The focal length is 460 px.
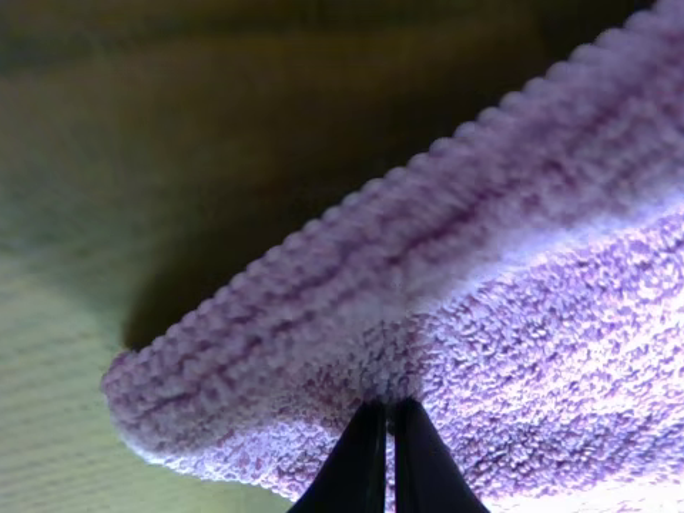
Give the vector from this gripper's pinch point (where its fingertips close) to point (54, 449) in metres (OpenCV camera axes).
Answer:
(-0.064, 0.004, 0.001)

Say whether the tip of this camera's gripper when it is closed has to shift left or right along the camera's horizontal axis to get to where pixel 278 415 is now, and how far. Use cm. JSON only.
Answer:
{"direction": "left", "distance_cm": 1.9}

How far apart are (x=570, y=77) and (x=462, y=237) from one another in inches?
0.98

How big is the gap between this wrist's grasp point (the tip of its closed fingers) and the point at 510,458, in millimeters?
33

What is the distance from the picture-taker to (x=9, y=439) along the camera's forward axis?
9.3 cm

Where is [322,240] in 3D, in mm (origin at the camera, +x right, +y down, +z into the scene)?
(-3, -2, 67)

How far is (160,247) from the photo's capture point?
2.74 inches

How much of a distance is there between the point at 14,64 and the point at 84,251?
2.5cm

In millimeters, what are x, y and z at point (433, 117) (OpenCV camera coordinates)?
(12, -18, 60)

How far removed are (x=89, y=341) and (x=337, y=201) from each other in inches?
1.81

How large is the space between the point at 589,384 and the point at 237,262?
7.1 centimetres

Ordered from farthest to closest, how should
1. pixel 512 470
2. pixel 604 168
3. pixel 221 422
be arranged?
1. pixel 512 470
2. pixel 221 422
3. pixel 604 168

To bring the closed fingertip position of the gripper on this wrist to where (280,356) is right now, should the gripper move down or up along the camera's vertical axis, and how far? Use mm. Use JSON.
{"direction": "up", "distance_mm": 18}

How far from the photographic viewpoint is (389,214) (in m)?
0.065

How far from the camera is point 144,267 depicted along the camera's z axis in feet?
0.232

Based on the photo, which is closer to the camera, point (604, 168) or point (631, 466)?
point (604, 168)

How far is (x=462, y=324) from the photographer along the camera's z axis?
0.075 meters

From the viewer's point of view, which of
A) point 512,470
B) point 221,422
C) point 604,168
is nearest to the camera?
point 604,168

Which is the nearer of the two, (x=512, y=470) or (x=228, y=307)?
(x=228, y=307)

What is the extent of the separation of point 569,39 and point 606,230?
0.027 metres

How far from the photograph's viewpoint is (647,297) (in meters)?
0.075

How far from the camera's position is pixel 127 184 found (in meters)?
0.064

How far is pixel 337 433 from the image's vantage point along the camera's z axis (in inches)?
3.56

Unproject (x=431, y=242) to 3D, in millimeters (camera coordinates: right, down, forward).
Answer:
(13, -2, 65)

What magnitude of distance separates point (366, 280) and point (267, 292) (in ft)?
0.049

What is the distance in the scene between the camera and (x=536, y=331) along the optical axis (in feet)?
0.255

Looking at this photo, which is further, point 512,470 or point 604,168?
point 512,470
